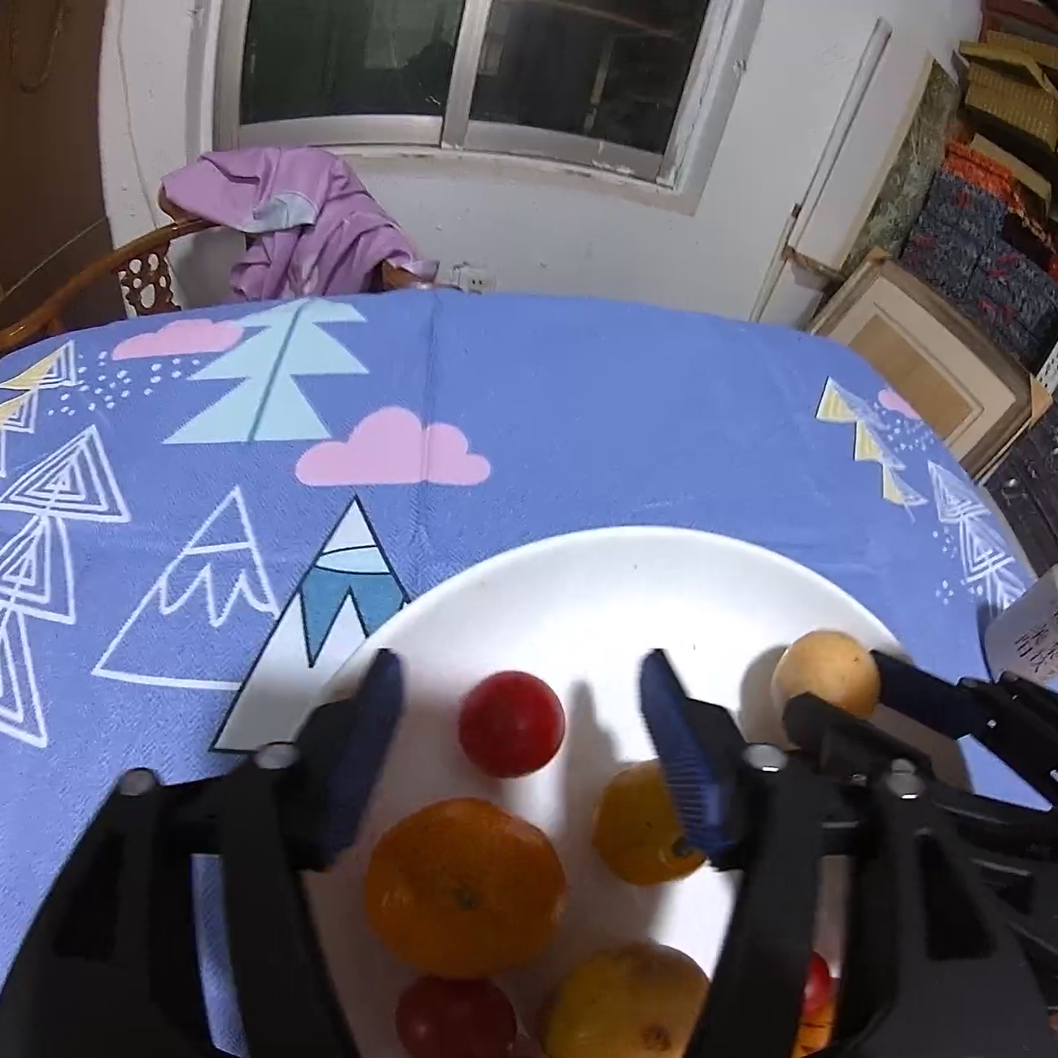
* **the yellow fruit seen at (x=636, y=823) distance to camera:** 10.6 centimeters
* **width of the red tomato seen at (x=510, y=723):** 2.8 centimeters
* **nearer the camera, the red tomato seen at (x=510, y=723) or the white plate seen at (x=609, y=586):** the red tomato
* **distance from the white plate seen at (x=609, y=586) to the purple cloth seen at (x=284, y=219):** 76.7 centimeters
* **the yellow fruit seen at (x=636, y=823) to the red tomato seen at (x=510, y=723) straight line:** 4.1 centimeters
